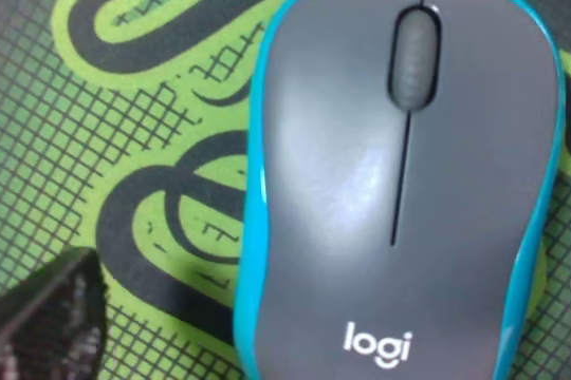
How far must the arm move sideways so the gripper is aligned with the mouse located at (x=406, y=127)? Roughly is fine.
It's 1 centimeter right.

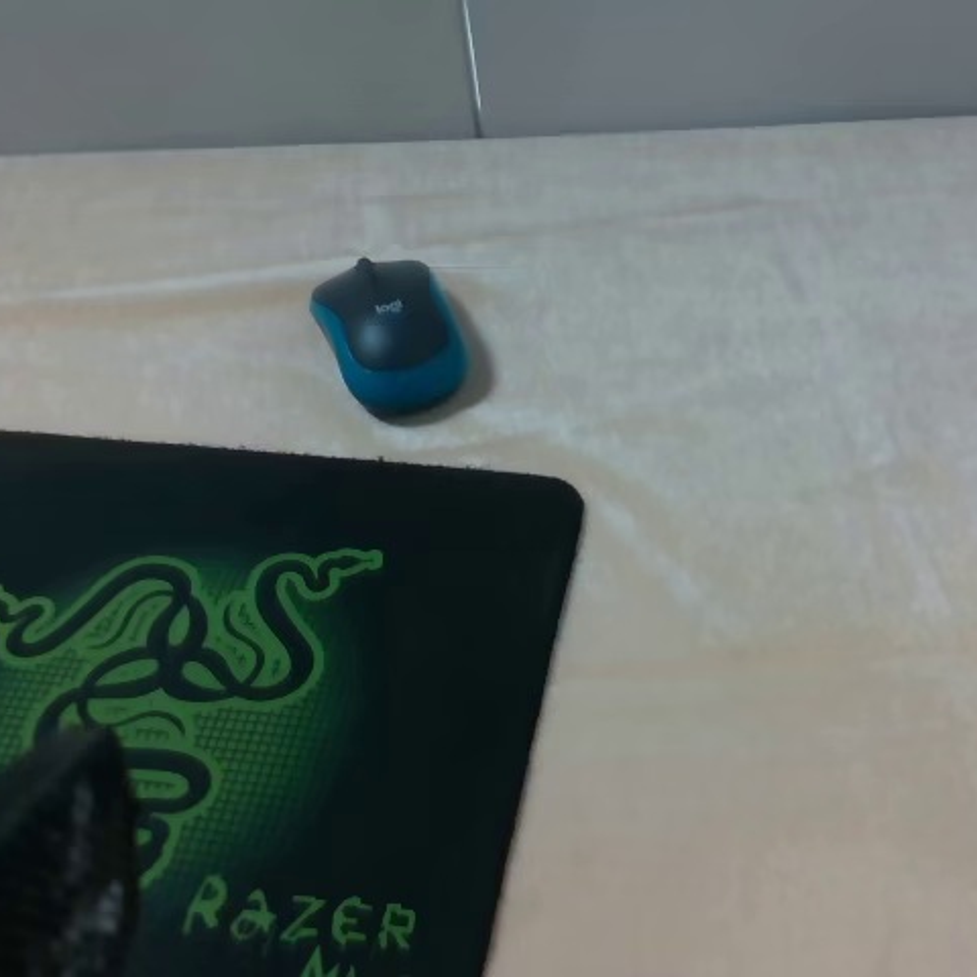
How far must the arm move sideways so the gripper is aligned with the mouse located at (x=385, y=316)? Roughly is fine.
It's 7 centimeters left.

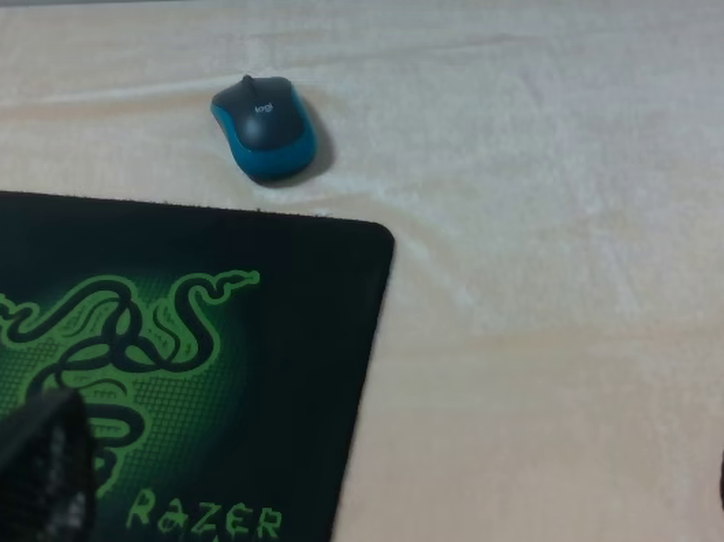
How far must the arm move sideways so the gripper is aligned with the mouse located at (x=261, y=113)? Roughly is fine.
It's 7 centimeters left.

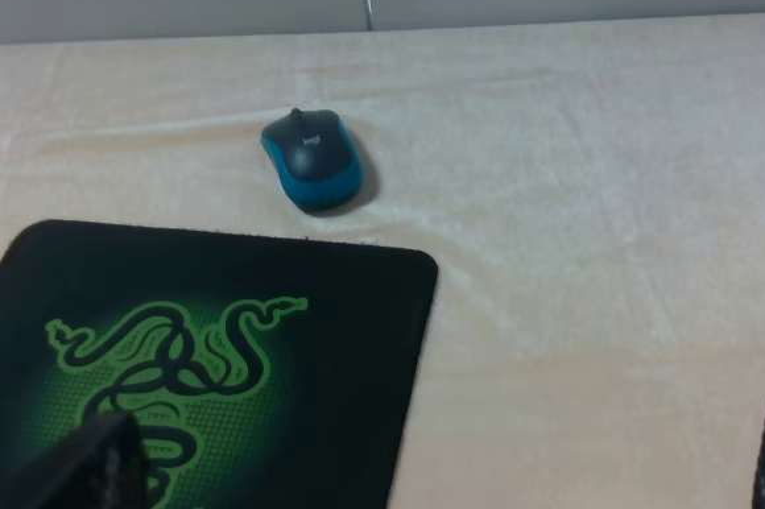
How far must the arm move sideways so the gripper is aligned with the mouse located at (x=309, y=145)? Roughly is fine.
It's 7 centimeters left.

